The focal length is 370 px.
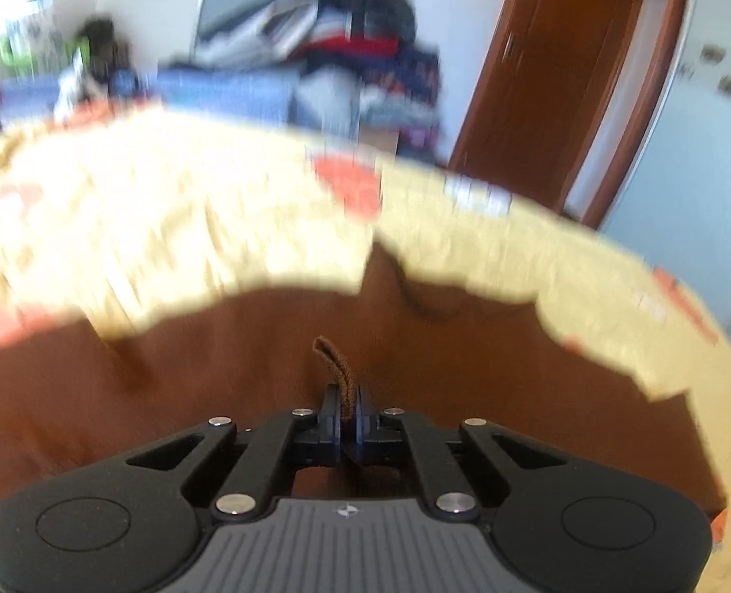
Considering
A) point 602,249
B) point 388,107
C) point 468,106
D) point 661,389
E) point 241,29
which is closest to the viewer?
point 661,389

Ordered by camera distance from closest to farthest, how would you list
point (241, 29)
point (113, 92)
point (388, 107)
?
point (113, 92) < point (241, 29) < point (388, 107)

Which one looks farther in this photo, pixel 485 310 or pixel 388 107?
pixel 388 107

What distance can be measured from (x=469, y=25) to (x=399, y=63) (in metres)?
0.63

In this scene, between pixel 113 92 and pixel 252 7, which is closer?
pixel 113 92

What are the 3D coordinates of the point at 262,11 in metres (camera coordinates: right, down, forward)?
(-0.459, -1.329, 1.329)

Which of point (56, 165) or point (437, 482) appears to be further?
point (56, 165)

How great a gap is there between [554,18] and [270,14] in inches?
65.83

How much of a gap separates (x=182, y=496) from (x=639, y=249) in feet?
4.64

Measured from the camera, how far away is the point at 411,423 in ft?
0.33

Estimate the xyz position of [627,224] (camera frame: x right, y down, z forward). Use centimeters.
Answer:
(96.5, -26.8, 112.6)

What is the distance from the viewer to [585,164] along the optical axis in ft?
6.90

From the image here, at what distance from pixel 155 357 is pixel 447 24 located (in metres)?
2.32

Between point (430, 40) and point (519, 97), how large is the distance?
2.118 feet

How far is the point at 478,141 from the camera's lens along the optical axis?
2.14 m

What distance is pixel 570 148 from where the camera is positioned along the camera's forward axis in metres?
2.12

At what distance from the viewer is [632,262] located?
20.31 inches

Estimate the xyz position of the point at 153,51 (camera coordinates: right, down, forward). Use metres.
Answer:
(-1.437, -1.712, 1.881)

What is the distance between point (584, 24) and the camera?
1.58m

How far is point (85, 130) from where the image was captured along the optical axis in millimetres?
390

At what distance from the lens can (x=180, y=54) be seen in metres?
1.91

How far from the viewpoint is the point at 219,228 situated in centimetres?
29.6

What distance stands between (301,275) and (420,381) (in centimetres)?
11.8
